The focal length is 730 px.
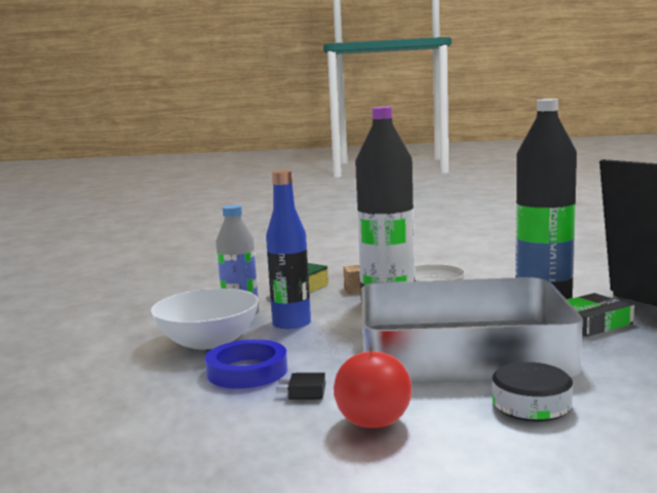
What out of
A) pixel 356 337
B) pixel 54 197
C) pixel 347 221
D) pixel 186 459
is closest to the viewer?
pixel 186 459

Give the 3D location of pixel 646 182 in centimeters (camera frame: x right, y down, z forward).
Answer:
(45.0, -9.1, 102.9)

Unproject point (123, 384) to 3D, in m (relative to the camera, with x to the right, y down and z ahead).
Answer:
(-0.257, 0.173, 0.912)

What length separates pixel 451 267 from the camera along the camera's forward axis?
4.143ft

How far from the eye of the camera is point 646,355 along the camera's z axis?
916 millimetres

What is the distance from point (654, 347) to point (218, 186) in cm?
179.9

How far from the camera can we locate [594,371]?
0.879 m

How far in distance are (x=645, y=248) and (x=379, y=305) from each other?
0.402 metres

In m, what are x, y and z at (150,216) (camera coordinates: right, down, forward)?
(-0.498, -0.085, 2.029)

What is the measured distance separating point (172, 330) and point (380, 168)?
1.248 feet

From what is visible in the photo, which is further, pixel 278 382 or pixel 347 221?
pixel 347 221

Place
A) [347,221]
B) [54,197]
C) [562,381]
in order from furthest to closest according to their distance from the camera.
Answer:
1. [54,197]
2. [347,221]
3. [562,381]

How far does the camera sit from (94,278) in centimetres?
141.1

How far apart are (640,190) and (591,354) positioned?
270mm

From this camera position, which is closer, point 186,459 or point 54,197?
point 186,459

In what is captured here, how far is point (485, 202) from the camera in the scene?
1.970 metres

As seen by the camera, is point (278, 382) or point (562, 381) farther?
point (278, 382)

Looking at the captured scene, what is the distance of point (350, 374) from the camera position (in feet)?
2.449

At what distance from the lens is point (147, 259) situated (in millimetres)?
1543

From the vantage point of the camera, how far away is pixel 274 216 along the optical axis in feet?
3.463

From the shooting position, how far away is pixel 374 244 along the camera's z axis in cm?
111.3

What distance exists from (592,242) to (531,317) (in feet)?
1.674

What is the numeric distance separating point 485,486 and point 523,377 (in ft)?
0.561
